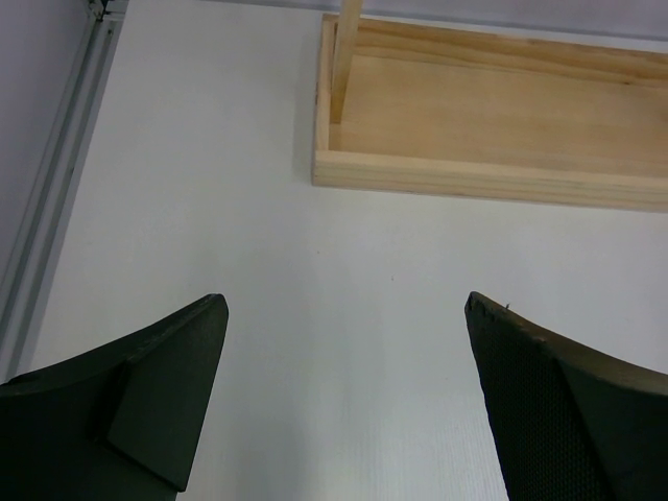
Report the point-to-point distance between pixel 309,160 and the bare table seen at 344,305. (Unit: centimeters) Just the number. 18.6
How far does the camera sit from the bare table seen at 344,305, in centimeters? Just the number. 43.0
distance camera pixel 642,339
(Unit: centimeters) Just the number. 44.9
